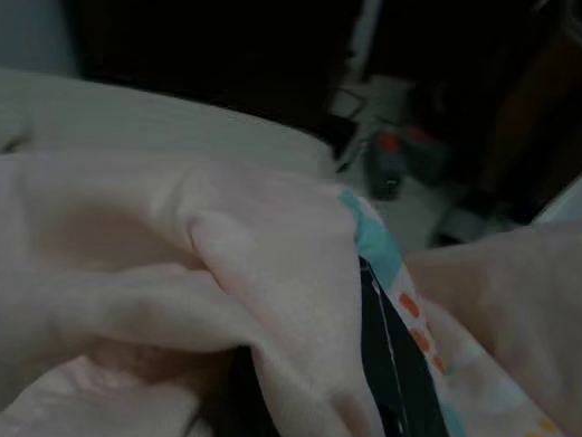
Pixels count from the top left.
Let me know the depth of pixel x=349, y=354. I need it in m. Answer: 0.066
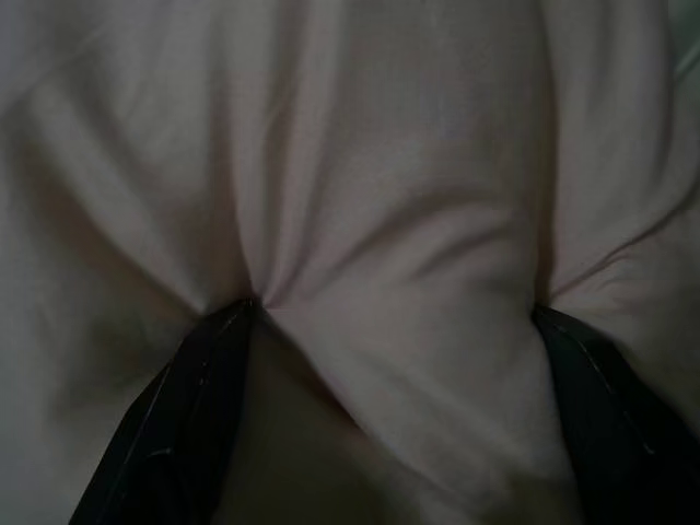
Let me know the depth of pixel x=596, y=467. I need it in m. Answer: 0.078
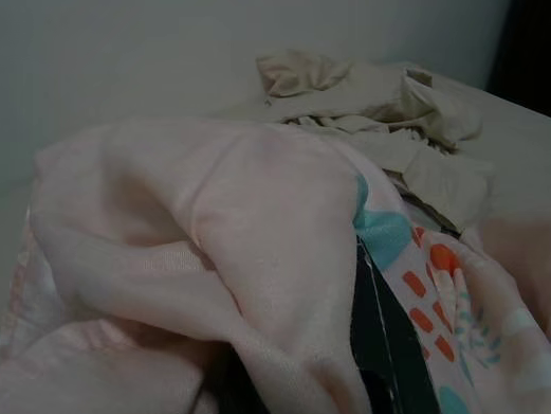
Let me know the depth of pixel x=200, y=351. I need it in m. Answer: 0.071
